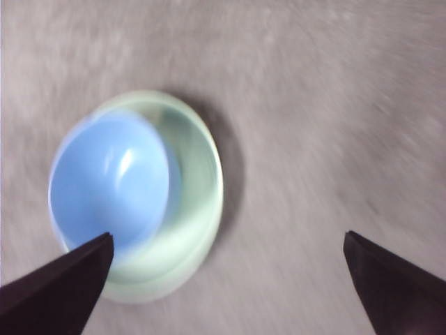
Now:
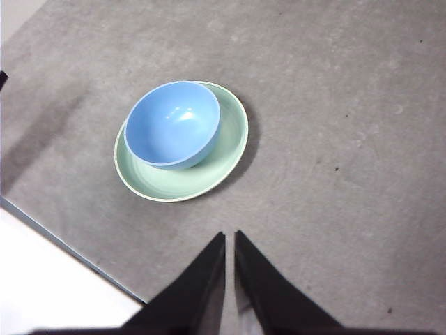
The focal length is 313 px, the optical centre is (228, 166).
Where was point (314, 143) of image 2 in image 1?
[327, 163]
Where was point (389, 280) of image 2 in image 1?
out of view
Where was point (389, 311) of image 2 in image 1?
out of view
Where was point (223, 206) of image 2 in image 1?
[214, 282]
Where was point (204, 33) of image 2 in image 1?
out of view
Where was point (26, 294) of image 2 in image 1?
out of view
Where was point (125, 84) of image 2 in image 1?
[54, 107]
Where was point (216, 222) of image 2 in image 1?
[210, 306]
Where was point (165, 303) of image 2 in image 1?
on the gripper
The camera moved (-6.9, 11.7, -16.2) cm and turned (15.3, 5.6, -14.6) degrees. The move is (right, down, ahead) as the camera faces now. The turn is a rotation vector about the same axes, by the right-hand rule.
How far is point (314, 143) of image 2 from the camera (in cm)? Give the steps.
Match in image 1: (327, 163)
Lens distortion: small
Corrected for the turn = (327, 163) rotated by (-15.3, -5.6, 14.6) degrees = (285, 269)
Parallax in y = 269 - 143 = 126 px
Pixels from centre = 269 - 166 = 103 px
Depth = (focal length * move down - pixels from centre * move ahead) / parallax = (313 * 11.7 - 103 * (-16.2)) / 126 = (3662.1 - (-1668.6)) / 126 = 5330.7 / 126 = 42.3 cm
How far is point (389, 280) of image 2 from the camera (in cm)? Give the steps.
Match in image 1: out of view, so can't triangulate
Estimated depth ≈ 33.2 cm
